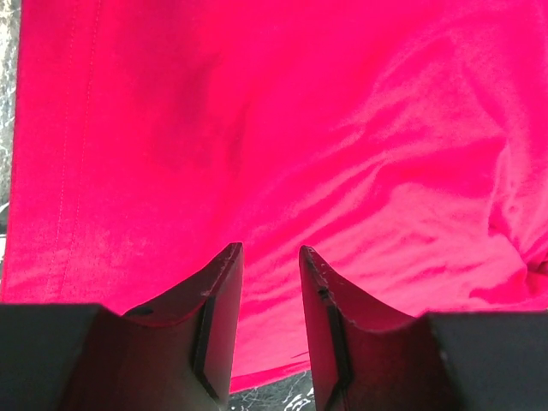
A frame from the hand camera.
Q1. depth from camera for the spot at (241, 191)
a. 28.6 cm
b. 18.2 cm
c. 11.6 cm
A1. b. 18.2 cm

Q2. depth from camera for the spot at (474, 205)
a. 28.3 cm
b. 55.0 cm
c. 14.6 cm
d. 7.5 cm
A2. a. 28.3 cm

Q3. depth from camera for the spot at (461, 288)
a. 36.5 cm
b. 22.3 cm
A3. a. 36.5 cm

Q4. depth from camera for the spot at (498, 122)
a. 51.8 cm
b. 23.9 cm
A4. b. 23.9 cm

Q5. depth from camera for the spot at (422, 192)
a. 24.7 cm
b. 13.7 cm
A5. a. 24.7 cm

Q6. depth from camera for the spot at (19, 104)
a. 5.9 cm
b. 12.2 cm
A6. b. 12.2 cm

